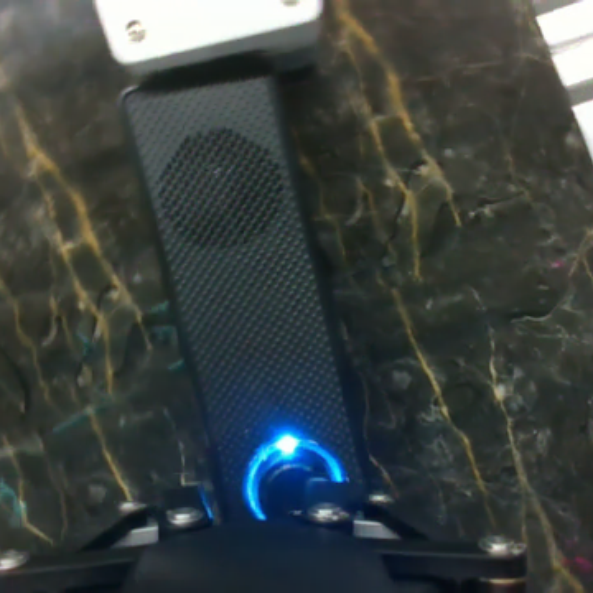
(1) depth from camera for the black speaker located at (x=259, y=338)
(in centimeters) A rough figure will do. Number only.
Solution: 27
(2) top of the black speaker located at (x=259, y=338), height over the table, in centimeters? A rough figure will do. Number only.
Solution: 6
